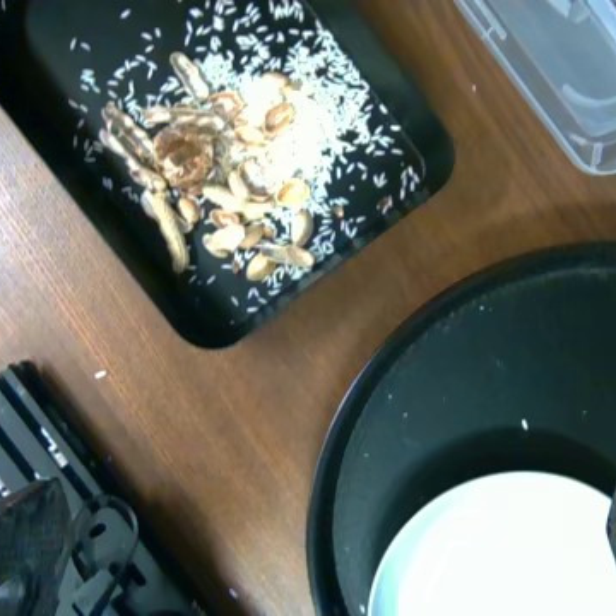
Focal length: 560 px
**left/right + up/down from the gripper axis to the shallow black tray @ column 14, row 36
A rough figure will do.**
20 cm to the left, 7 cm up

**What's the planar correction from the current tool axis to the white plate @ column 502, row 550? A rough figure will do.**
10 cm to the right, 22 cm down

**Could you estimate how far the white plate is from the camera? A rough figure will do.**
~36 cm

